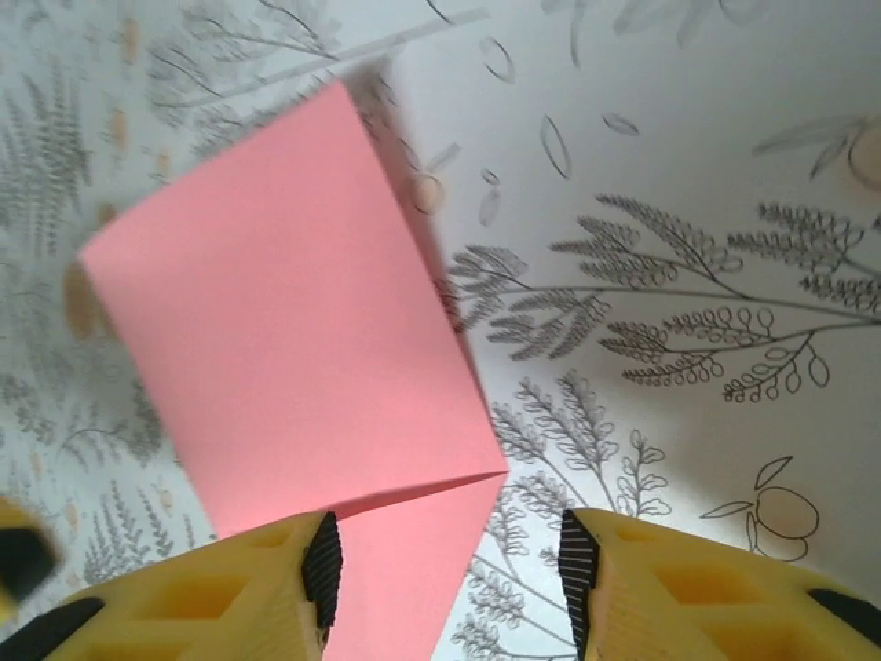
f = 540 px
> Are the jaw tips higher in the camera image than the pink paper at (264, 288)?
No.
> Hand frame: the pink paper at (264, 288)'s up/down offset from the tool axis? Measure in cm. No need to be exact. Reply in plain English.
You need 2cm up.
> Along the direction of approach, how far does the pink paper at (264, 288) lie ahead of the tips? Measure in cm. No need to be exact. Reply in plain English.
7cm.
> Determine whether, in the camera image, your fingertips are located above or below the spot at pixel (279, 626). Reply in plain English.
In the camera image, the fingertips are above the spot at pixel (279, 626).
